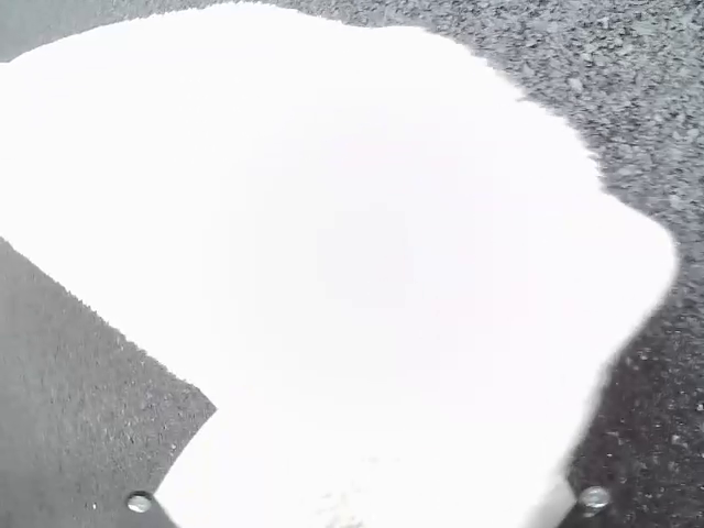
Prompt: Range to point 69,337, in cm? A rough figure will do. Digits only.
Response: 23

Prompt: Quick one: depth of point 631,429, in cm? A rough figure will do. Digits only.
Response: 10

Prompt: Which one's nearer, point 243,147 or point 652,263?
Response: point 652,263

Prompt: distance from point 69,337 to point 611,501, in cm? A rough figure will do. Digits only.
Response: 21

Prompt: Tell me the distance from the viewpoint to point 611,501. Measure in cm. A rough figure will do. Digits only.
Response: 10

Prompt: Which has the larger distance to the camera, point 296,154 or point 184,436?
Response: point 184,436

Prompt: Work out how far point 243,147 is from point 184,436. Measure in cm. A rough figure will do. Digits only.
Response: 9

